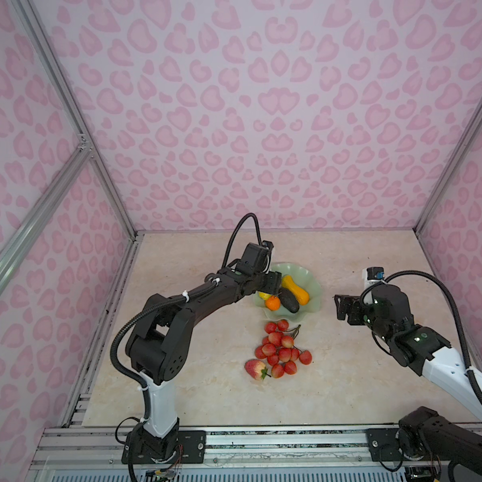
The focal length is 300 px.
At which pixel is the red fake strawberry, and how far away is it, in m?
(257, 369), 0.834 m
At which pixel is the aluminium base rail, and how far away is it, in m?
(252, 449), 0.755 m
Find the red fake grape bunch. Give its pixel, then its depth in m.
(278, 348), 0.867 m
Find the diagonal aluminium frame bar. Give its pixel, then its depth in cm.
(41, 206), 74.7 cm
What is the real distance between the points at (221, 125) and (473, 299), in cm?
98.3
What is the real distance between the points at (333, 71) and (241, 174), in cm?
42.4
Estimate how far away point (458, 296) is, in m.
1.046
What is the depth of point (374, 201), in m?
1.168
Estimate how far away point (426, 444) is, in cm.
62.2
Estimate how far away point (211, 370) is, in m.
0.882
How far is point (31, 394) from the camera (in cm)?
74.4
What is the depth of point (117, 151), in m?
0.995
